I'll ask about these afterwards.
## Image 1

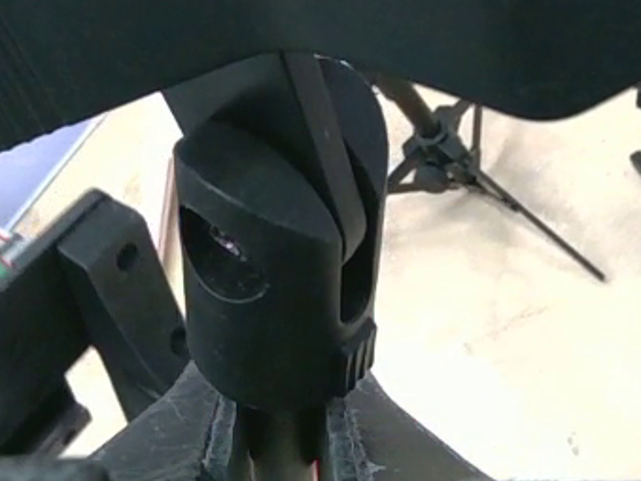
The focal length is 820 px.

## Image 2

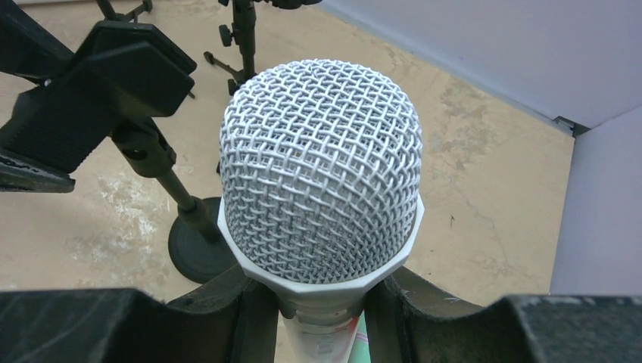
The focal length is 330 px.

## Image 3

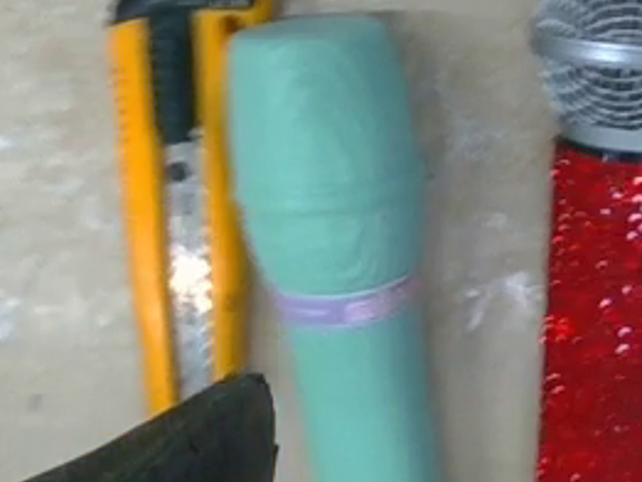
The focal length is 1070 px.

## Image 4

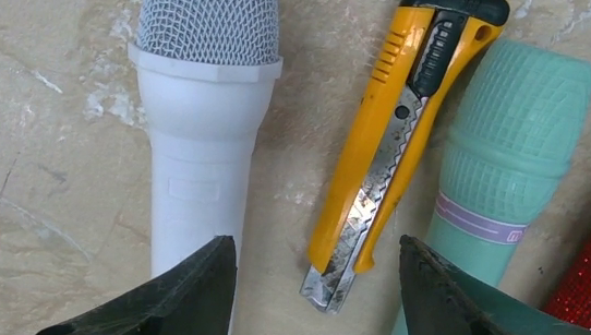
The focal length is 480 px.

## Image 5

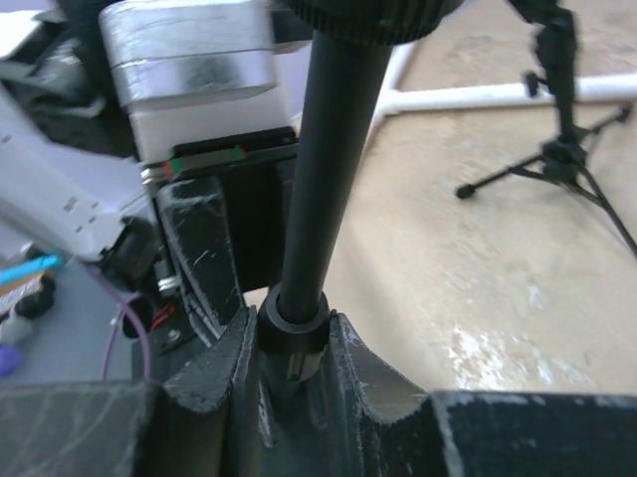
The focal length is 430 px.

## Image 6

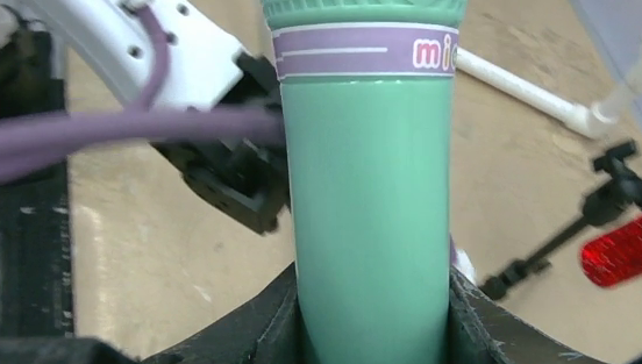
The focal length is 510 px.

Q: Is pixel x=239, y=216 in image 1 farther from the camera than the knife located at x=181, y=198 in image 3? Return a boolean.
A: False
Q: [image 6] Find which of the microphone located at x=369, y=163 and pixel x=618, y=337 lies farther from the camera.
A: pixel x=618, y=337
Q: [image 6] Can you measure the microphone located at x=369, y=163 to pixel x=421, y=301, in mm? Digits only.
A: 30
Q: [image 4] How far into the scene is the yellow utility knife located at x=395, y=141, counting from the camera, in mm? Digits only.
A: 182
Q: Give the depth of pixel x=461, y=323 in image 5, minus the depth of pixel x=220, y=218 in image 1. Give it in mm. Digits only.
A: 337
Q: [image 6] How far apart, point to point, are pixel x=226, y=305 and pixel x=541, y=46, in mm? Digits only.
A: 546
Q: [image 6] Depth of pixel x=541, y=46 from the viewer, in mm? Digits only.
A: 692
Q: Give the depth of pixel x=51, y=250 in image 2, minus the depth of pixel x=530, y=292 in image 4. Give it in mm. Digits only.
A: 158
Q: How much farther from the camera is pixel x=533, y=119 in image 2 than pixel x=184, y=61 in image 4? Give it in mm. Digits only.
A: 442
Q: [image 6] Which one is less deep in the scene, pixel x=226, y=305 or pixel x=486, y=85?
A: pixel x=226, y=305
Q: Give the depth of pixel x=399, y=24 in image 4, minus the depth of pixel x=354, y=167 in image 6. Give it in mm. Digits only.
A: 80
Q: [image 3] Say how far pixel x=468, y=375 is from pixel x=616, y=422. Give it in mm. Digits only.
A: 55
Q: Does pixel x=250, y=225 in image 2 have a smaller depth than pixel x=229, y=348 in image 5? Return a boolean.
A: True
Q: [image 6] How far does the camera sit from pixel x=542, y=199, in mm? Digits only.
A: 587
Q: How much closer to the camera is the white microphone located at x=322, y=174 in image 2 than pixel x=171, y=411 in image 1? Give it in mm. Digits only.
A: 37
